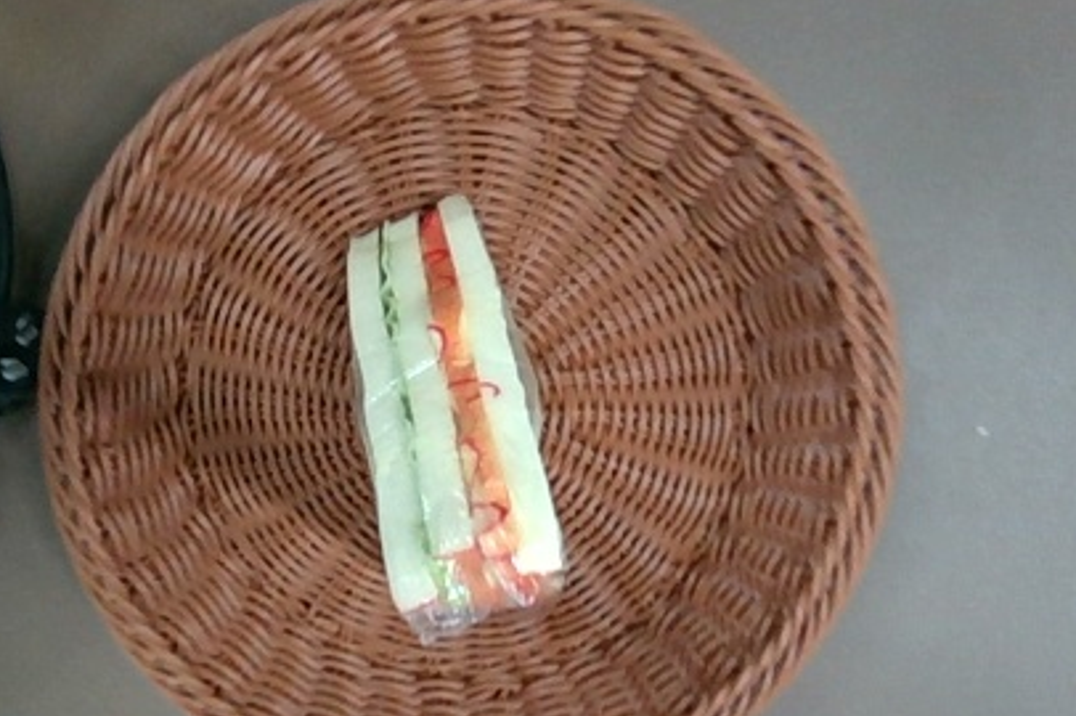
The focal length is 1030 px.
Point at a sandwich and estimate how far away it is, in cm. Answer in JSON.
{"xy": [454, 428], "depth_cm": 30.7}
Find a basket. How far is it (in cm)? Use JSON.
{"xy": [687, 298], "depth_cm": 37.6}
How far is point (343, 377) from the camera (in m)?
0.389
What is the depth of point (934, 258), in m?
0.387
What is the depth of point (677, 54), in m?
0.325
